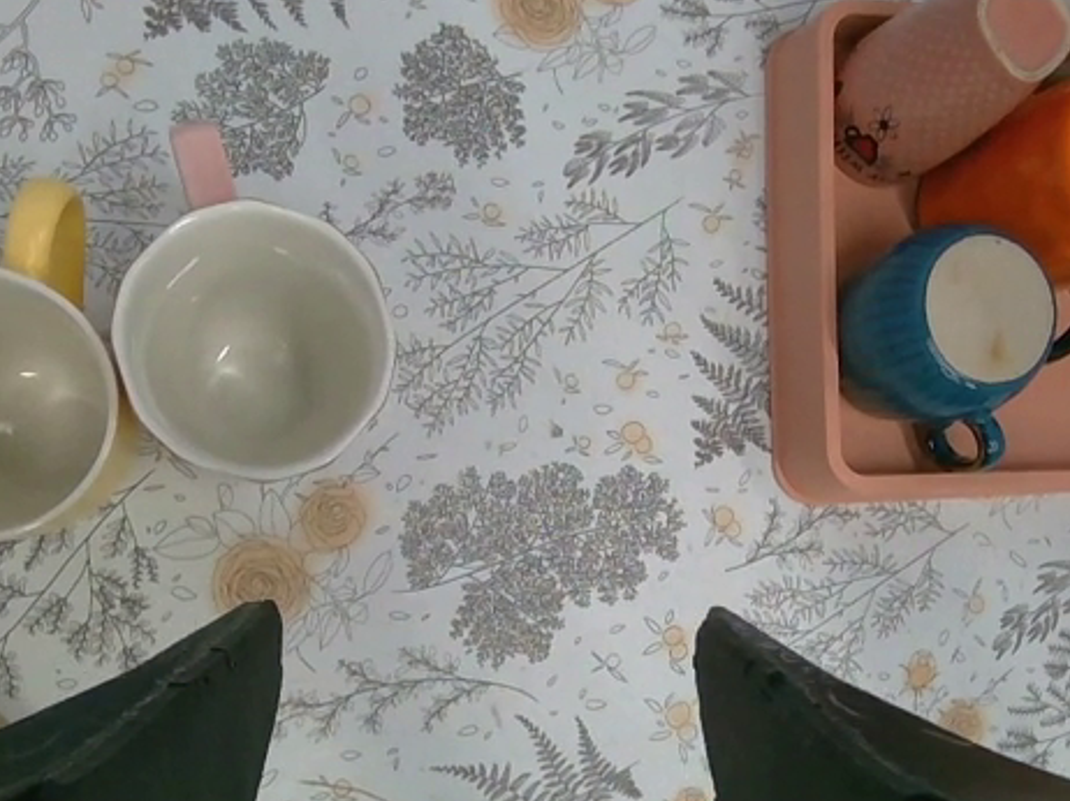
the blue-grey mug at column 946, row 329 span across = 8 centimetres
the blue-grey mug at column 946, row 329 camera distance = 36 centimetres
